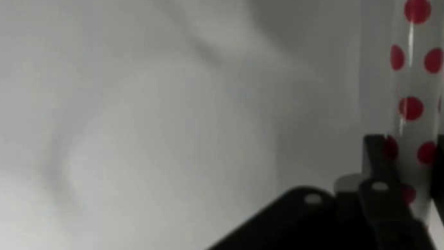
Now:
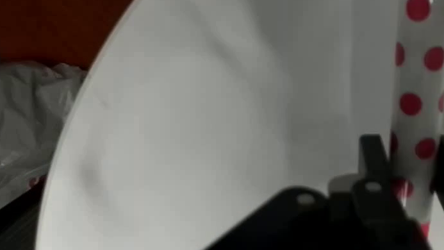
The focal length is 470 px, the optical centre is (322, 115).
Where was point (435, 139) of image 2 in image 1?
on the gripper
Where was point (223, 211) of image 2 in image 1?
out of view
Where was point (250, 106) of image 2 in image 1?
out of view
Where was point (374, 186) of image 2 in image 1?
on the gripper
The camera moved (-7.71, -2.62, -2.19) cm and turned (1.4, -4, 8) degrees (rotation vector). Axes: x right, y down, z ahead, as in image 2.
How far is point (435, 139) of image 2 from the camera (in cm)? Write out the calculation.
In image 1: it moves with the camera, so can't triangulate
Depth ≈ 15.6 cm
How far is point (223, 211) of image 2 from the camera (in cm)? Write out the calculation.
In image 1: out of view, so can't triangulate
Depth ≈ 21.5 cm
